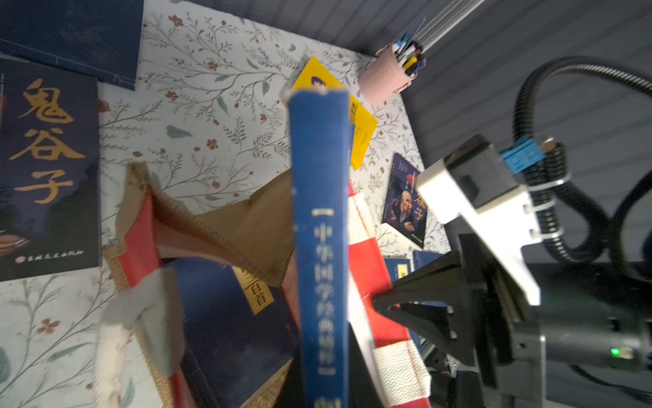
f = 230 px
Query: Would a robot that believes the pink pen cup @ <383, 80> is further left than the navy book @ <62, 172> in this view be mistaken?
Result: yes
Query: Would a block dropped immediately to the image-left of the yellow book @ <315, 75> crowd the space between the yellow book @ <315, 75> and the navy book @ <62, 172>?
Result: yes
Query: To make 'the pink pen cup @ <383, 80> is ___ the camera than the navy book @ <62, 172>' true, which would you put in the blank, farther from or closer to?
Result: farther from
Query: For which would a laser rangefinder at the camera measure a shorter light flight time: the navy book @ <62, 172> or the yellow book @ <315, 75>?
Result: the navy book
